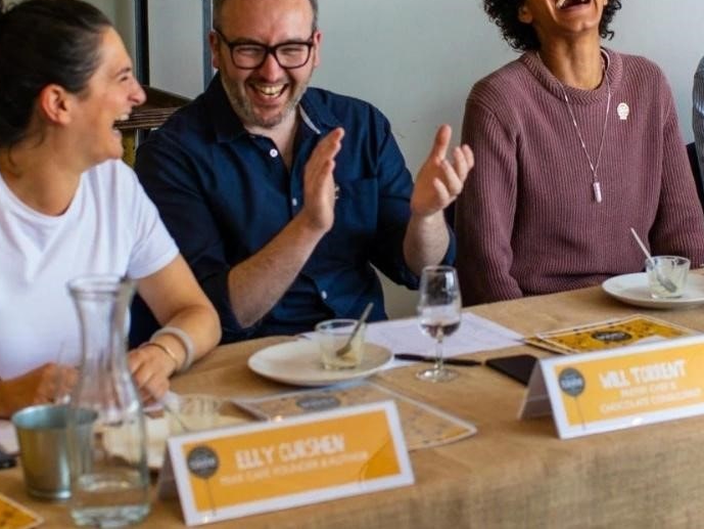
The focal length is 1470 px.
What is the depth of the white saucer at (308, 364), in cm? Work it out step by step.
Edge pixels: (248, 358), (389, 367)
True span ≈ 18.6 cm
Span in pixels = √((389 - 248)² + (367 - 358)²) = 141 px
Distance = focal length · true span / span in pixels = 1470 · 18.6 / 141 = 193.9 cm
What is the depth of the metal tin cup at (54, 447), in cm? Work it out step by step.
Edge pixels: (54, 404), (54, 501)
True span ≈ 10.0 cm
Span in pixels = 501 - 404 = 97 px
Distance = focal length · true span / span in pixels = 1470 · 10.0 / 97 = 151.5 cm
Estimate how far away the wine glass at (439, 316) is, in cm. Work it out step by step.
Edge pixels: (439, 265), (439, 381)
True span ≈ 14.9 cm
Span in pixels = 381 - 265 = 116 px
Distance = focal length · true span / span in pixels = 1470 · 14.9 / 116 = 188.8 cm
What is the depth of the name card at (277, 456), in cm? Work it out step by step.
Edge pixels: (174, 483), (405, 440)
True span ≈ 24.5 cm
Span in pixels = √((405 - 174)² + (483 - 440)²) = 235 px
Distance = focal length · true span / span in pixels = 1470 · 24.5 / 235 = 153.3 cm
